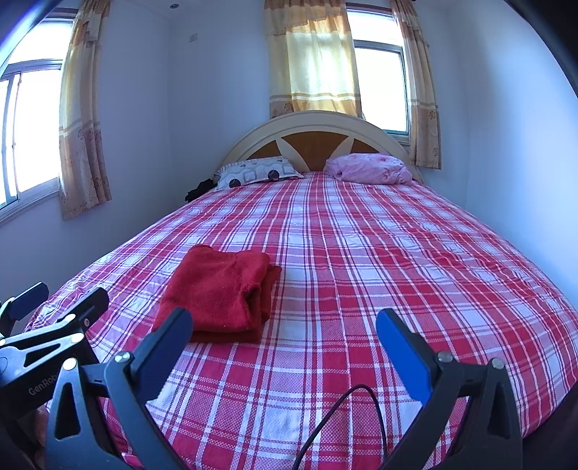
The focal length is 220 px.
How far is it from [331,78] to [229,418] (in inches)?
84.38

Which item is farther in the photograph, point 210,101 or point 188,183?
point 188,183

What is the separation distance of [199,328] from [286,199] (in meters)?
0.83

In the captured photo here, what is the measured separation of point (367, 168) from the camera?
1336mm

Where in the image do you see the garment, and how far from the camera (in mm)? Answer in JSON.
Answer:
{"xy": [220, 293], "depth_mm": 358}

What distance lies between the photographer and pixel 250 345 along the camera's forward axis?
312 millimetres

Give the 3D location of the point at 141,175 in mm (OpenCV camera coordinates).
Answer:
(-1194, -608, 1530)

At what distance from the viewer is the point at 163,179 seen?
182.3 centimetres

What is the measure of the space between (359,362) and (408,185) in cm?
143.2

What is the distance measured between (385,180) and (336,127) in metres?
0.68

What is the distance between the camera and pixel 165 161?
71.32 inches

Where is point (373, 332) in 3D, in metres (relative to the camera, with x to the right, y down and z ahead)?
(0.140, 0.132, 0.302)

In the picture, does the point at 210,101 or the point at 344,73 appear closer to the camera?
the point at 344,73

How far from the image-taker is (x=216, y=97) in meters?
1.67

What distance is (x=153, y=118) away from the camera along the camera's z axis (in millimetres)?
1533

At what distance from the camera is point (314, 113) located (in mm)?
1597

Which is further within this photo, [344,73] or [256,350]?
[344,73]

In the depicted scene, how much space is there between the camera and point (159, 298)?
421 millimetres

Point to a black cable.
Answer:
(329,414)
